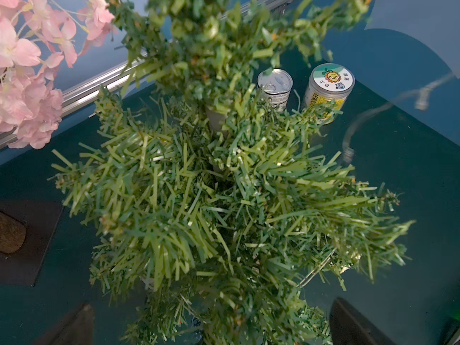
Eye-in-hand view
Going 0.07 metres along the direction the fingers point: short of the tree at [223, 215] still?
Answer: no
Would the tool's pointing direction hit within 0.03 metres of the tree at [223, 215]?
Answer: yes
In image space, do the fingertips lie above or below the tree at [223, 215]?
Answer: below
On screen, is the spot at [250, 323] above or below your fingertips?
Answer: below
